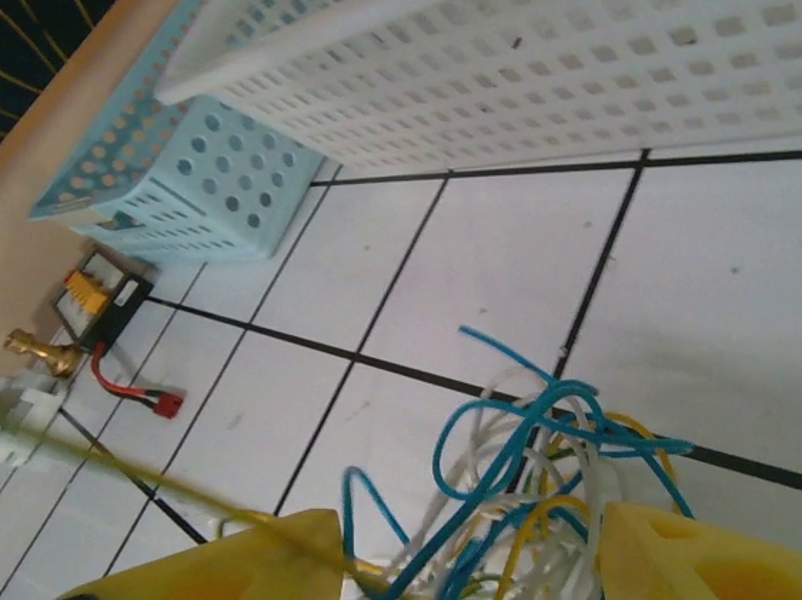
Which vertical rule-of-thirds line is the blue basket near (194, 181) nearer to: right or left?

left

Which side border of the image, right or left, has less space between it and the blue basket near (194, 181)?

left

